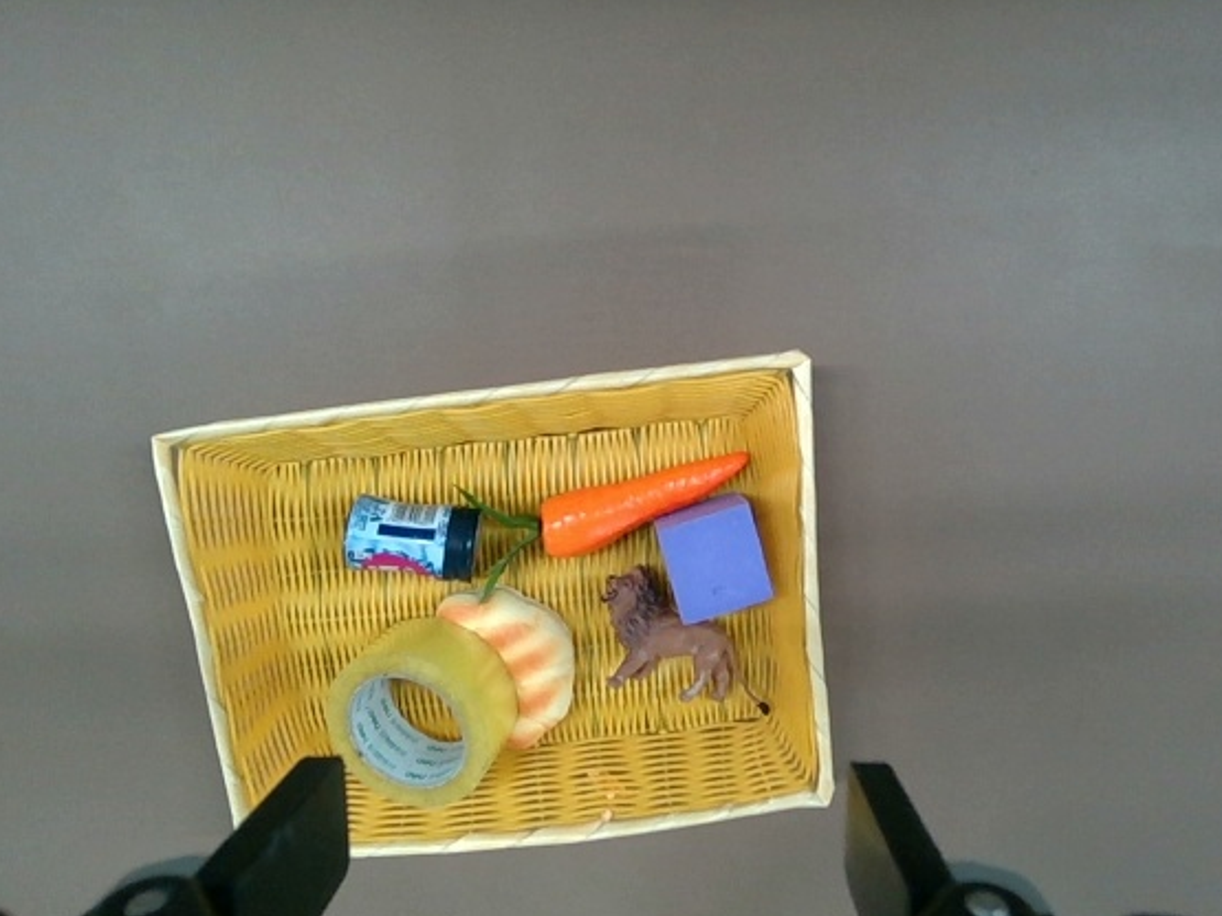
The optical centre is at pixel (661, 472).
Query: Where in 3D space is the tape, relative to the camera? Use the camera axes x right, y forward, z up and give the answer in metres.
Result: (-0.167, 0.550, -0.190)
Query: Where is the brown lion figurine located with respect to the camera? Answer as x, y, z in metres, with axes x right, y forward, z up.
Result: (-0.006, 0.553, -0.106)
